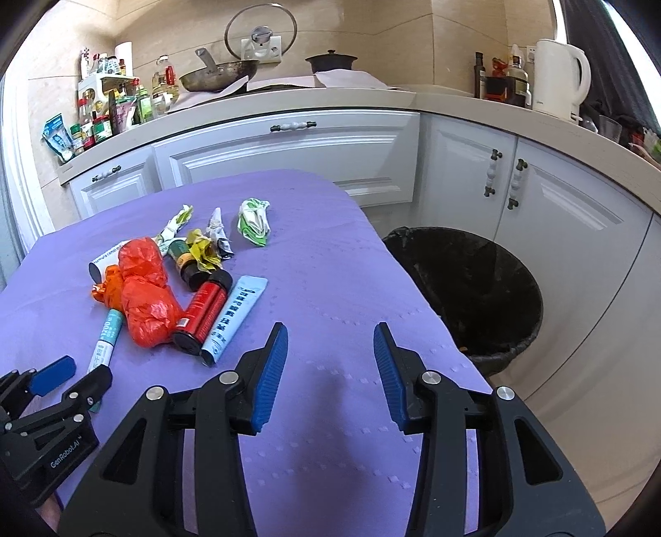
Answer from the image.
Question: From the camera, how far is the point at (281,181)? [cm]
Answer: roughly 40.9 cm

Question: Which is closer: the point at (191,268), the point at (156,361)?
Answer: the point at (156,361)

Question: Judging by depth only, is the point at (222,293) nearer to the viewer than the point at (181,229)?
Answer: yes

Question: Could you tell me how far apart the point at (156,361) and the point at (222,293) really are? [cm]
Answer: roughly 7.3 cm

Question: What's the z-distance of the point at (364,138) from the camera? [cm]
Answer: roughly 65.9 cm

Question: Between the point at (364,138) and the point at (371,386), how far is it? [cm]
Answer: roughly 68.8 cm

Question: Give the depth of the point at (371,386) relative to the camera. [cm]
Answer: roughly 12.8 cm

